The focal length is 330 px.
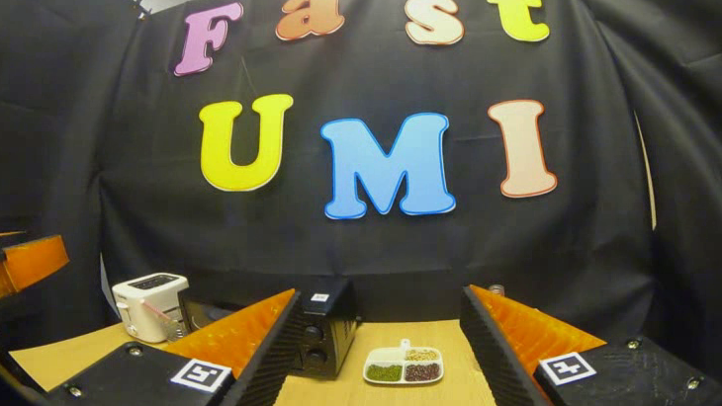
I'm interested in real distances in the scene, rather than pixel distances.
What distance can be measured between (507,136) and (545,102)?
0.177 m

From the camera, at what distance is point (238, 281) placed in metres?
0.680

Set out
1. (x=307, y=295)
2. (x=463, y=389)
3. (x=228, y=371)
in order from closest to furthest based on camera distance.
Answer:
1. (x=228, y=371)
2. (x=463, y=389)
3. (x=307, y=295)

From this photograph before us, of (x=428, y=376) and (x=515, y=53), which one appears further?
(x=515, y=53)

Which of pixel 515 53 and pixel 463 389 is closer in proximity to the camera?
pixel 463 389

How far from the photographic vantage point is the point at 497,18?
75.7 cm

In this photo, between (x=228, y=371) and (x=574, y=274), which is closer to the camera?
(x=228, y=371)

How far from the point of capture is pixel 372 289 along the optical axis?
81.0cm

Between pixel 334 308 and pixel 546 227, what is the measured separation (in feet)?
1.938

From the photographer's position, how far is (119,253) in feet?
2.723

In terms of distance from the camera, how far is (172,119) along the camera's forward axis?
0.879 metres

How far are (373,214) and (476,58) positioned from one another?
578 mm

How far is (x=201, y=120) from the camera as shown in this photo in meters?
0.866

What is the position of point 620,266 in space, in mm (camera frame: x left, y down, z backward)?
(-760, 250, -690)

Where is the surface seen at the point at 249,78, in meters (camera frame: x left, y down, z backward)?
(0.346, -0.418, -0.849)

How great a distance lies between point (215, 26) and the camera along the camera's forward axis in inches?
34.52

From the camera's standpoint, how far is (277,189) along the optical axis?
0.839 metres

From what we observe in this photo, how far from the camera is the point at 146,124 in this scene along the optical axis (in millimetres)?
889

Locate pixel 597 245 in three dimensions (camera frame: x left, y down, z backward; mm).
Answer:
(-668, 165, -712)

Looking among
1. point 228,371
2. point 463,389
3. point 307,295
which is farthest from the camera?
point 307,295

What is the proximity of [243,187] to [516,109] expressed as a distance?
31.46 inches

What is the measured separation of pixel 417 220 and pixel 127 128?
1067 mm

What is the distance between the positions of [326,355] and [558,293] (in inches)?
25.74
